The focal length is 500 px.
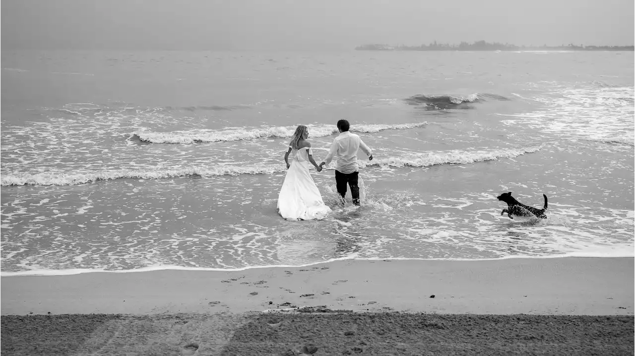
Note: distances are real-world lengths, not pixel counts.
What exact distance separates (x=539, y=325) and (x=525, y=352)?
0.60 meters

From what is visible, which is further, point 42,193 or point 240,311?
point 42,193

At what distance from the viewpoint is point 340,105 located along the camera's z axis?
90.5 ft

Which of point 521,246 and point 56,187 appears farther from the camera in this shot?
point 56,187

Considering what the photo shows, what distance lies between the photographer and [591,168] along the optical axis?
13.1 meters

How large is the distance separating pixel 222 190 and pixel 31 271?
16.9 feet

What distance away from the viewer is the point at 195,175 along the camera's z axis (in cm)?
1255

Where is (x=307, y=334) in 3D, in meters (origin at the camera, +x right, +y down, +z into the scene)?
(-0.08, 1.26, 4.03)

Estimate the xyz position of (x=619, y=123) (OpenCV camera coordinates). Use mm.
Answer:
(12870, -2348, 21406)

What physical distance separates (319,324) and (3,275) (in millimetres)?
4257

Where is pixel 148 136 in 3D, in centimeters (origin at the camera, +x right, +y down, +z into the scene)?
(-589, -143, 1747)

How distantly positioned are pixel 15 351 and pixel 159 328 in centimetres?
104

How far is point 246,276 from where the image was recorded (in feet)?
19.7

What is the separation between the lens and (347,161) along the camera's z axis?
950cm

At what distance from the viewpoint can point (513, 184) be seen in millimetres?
11641

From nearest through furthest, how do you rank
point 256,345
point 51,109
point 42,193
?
1. point 256,345
2. point 42,193
3. point 51,109

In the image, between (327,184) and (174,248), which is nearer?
(174,248)

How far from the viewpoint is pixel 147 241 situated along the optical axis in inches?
297

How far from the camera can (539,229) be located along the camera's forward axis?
26.3ft

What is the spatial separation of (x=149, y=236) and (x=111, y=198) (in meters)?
2.99

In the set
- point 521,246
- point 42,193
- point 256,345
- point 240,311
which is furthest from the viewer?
point 42,193

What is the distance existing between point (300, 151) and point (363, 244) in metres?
2.52

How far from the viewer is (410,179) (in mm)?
12336
